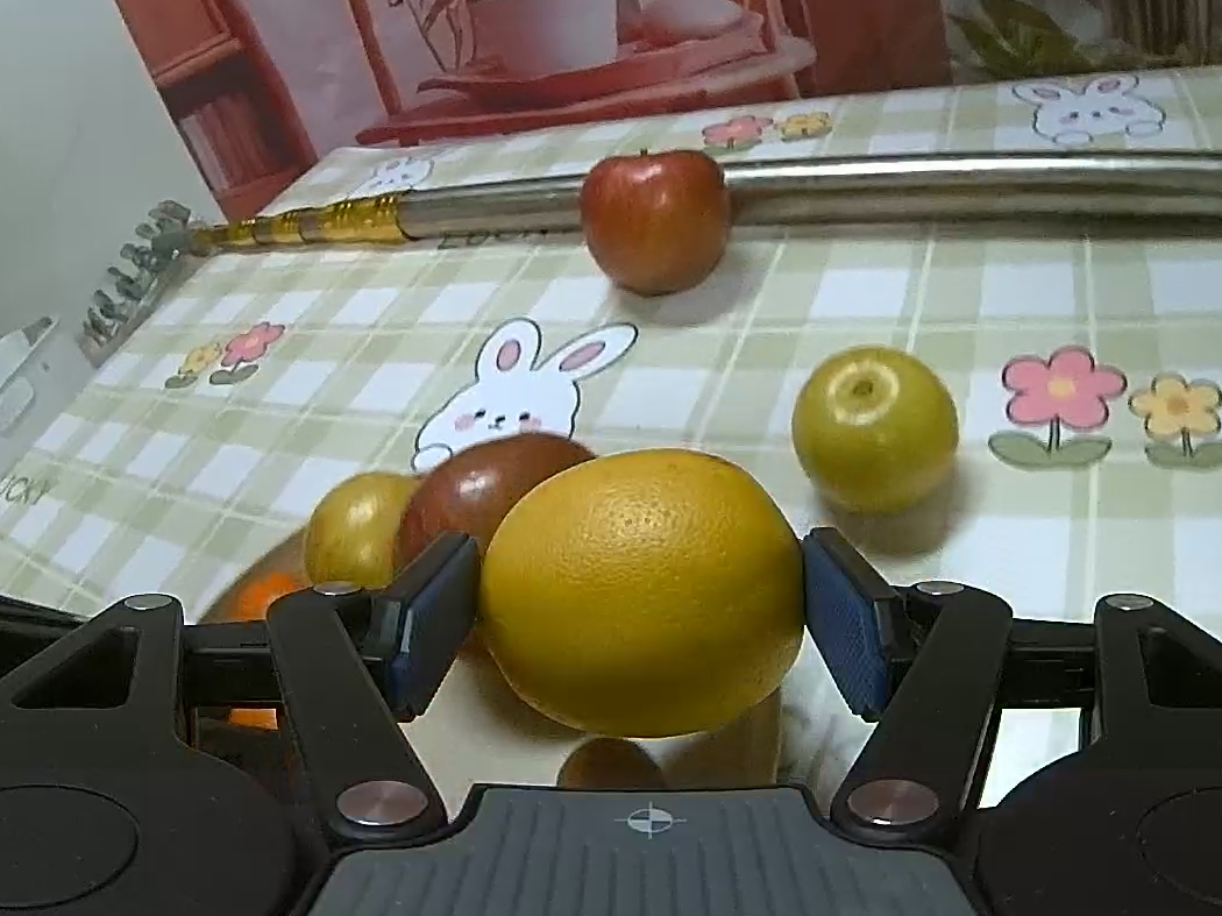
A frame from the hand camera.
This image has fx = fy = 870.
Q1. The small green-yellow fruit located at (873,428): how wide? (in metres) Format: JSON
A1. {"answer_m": 0.046}

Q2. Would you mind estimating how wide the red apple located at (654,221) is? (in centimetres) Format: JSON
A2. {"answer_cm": 6.0}

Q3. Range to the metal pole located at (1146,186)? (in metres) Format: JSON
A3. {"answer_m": 0.292}

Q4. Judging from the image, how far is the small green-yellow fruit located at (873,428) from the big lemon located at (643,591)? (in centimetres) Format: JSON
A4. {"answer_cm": 12.1}

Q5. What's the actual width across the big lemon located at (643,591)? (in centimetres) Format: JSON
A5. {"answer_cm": 5.0}

